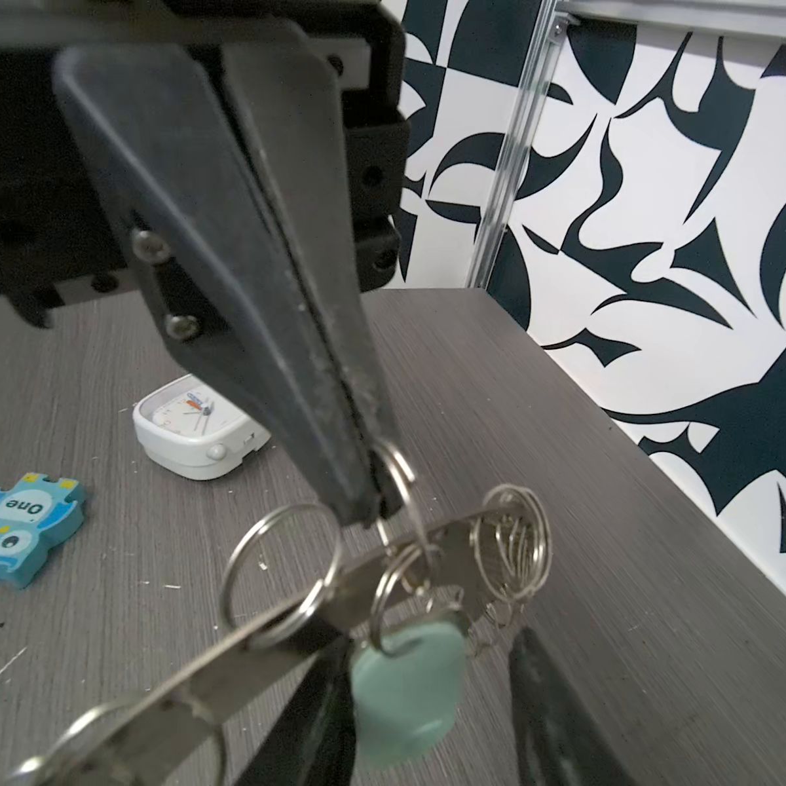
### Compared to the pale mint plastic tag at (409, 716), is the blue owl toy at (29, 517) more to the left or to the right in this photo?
left

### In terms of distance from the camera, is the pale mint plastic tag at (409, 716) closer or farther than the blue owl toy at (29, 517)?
closer

